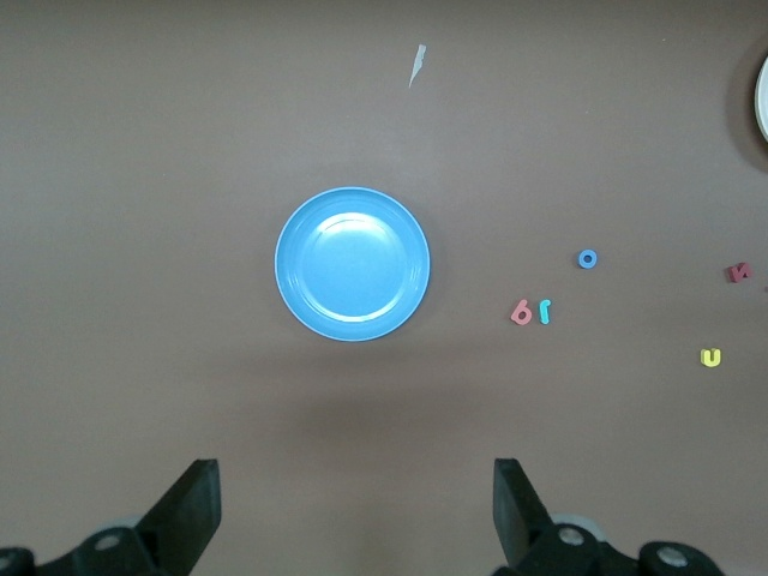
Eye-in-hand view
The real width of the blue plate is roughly 8 inches.
